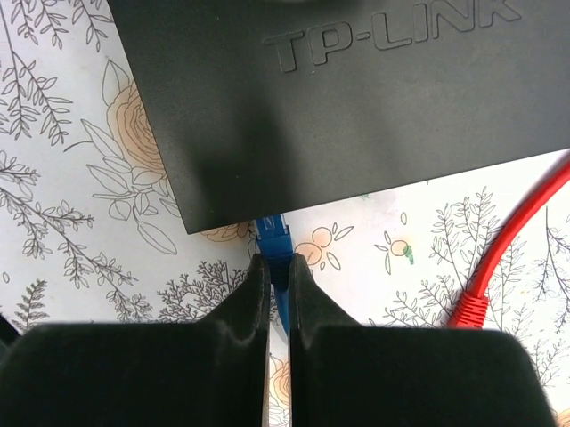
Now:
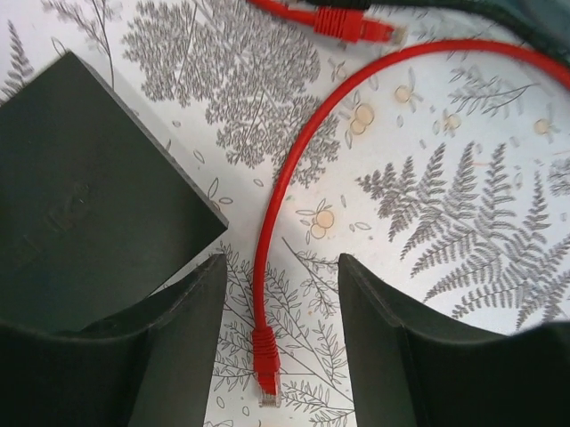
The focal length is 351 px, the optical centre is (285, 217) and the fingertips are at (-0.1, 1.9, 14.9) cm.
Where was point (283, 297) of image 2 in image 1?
[508, 267]
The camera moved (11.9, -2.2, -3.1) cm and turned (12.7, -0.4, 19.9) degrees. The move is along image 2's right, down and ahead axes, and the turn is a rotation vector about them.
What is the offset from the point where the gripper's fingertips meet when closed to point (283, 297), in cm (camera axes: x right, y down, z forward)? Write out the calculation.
Match in image 1: (508, 267)
Lens distortion: small
With the camera's turn undone = (508, 267) rotated by (-12.7, 0.4, -19.9) degrees = (536, 264)
Parallax in x = 536 − 283 = 253 px
Pixels from centre = 536 − 285 = 251 px
Depth = (focal length × move right − pixels from centre × move ahead) / parallax = (351 × 11.9 − 251 × (-3.1)) / 253 = (4176.9 − (-778.1)) / 253 = 4955 / 253 = 19.6 cm
Right of the camera = (x − centre x) × depth / focal length = (283 − 285) × 19.6 / 351 = -0.1 cm
Down from the camera = (y − centre y) × depth / focal length = (297 − 217) × 19.6 / 351 = 4.5 cm
Offset = (right, down, depth) − fingertips = (-0.1, 4.5, 19.6) − (-0.1, 1.9, 14.9) = (0.0, 2.6, 4.7) cm
Between the fingers? no
